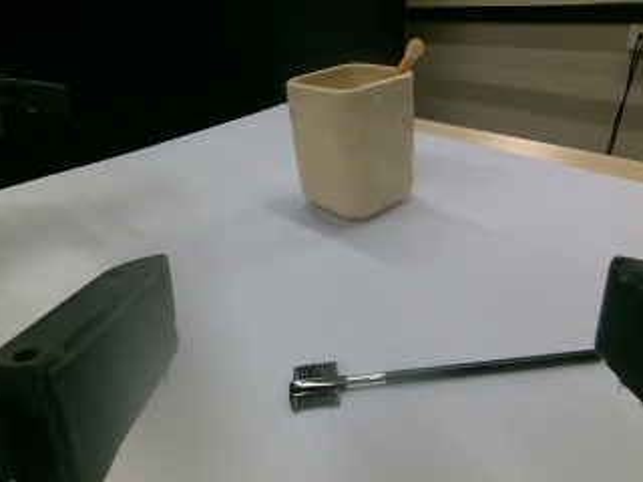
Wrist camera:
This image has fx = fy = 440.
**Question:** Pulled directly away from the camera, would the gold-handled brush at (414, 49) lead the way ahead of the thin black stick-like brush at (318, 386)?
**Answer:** yes

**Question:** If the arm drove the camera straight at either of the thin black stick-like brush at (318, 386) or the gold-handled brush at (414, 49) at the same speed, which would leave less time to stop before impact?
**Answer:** the thin black stick-like brush

